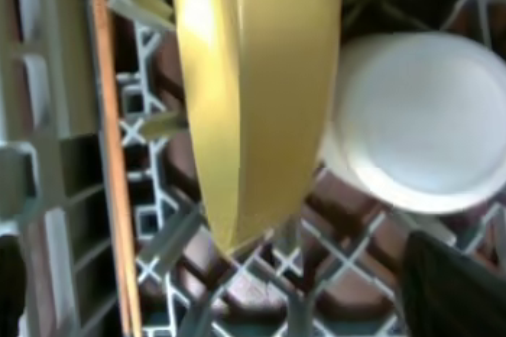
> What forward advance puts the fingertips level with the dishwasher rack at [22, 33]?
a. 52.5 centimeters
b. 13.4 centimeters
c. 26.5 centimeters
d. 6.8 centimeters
b
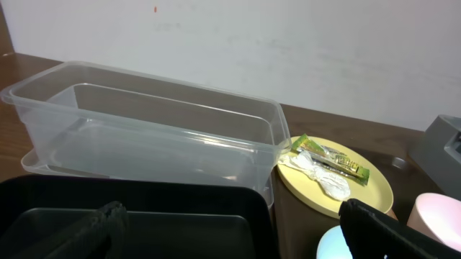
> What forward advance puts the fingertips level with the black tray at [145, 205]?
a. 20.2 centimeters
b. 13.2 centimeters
b
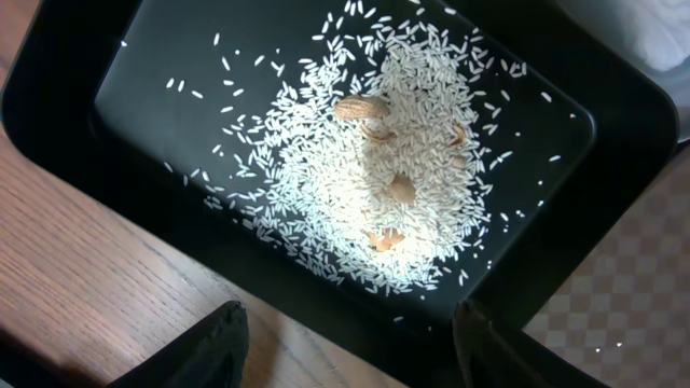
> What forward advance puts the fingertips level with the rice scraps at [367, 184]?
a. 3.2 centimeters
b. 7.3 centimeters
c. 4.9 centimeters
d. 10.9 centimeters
d
